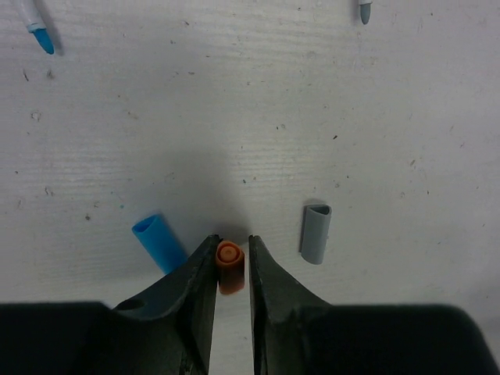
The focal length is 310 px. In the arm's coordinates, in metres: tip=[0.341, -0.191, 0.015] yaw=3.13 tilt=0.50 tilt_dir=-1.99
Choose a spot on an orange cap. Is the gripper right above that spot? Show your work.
Orange cap: pixel (230, 258)
Where the gripper would land: (235, 234)
Offset right in the picture ≈ -0.007 m
Offset up in the picture ≈ 0.005 m (measured in the arm's xy plane; from this camera angle, the point appears below the landing spot)
Picture right, in the arm's axes = (cos(yaw), sin(yaw)) = (cos(3.13), sin(3.13)) = (-1.000, 0.012)
Picture up, in the arm's axes = (-sin(yaw), cos(yaw)) = (-0.012, -1.000)
Move = offset right * picture right + offset up * picture up = -0.007 * (-1.000, 0.012) + 0.005 * (-0.012, -1.000) = (0.007, -0.005) m
Target = tip + move = (0.341, -0.191) + (0.007, -0.005) = (0.348, -0.196) m
Distance to move = sqrt(0.007^2 + (-0.005)^2) = 0.009 m
Lined up (within 0.02 m)? 0.009 < 0.02, so yes
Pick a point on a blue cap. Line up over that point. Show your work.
Blue cap: pixel (151, 230)
Where the gripper would land: (235, 234)
Offset right in the picture ≈ -0.039 m
Offset up in the picture ≈ 0.011 m
Picture right, in the arm's axes = (cos(yaw), sin(yaw)) = (cos(3.13), sin(3.13)) = (-1.000, 0.012)
Picture up, in the arm's axes = (-sin(yaw), cos(yaw)) = (-0.012, -1.000)
Move = offset right * picture right + offset up * picture up = -0.039 * (-1.000, 0.012) + 0.011 * (-0.012, -1.000) = (0.039, -0.011) m
Target = tip + move = (0.341, -0.191) + (0.039, -0.011) = (0.380, -0.202) m
Distance to move = sqrt(0.039^2 + (-0.011)^2) = 0.041 m
Lined up to begin with (within 0.02 m)? 0.041 >= 0.02, so no
